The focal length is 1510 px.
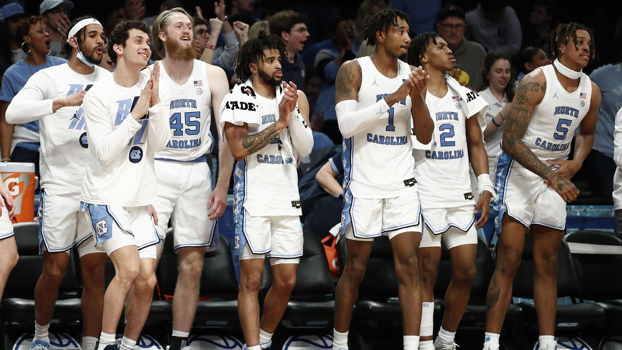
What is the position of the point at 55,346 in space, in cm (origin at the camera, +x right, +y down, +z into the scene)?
(-196, 131, 1159)

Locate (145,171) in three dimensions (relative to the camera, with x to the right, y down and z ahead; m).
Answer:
(-1.09, -0.02, 9.93)

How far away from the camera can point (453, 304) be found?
11328 millimetres

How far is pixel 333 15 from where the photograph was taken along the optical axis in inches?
853

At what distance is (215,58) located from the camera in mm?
16734

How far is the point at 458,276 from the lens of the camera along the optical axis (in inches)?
445

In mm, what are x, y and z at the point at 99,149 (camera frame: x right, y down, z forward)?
(-1313, -156, 9391)

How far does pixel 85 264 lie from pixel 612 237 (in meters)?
5.19

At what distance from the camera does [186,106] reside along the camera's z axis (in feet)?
36.1

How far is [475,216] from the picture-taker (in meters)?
12.6

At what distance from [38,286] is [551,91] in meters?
4.11

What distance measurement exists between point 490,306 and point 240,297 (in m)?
2.04

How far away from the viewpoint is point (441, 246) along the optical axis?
13.2 meters

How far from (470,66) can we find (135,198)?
800 cm

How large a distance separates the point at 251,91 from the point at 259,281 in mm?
1331

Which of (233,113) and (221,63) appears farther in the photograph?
(221,63)

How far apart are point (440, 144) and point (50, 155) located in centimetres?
290

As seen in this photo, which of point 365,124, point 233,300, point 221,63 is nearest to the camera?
point 365,124

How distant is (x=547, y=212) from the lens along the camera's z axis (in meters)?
11.3

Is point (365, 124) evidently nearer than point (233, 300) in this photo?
Yes

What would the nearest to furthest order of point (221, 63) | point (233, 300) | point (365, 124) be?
point (365, 124), point (233, 300), point (221, 63)

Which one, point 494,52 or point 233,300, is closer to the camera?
point 233,300

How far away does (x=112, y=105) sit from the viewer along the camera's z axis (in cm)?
977
